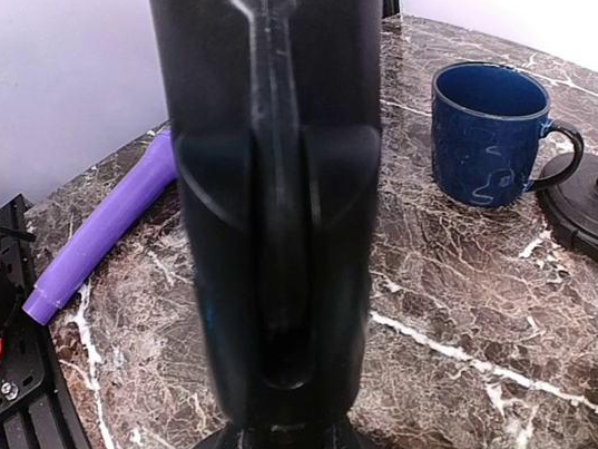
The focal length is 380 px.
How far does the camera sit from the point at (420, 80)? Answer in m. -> Approximately 0.427 m.
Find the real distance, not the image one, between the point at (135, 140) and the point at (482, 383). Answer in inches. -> Best guess: 17.6 in.
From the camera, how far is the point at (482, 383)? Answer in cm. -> I'd say 18.5 cm.
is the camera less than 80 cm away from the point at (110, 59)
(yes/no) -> yes
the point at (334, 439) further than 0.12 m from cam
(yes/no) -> no
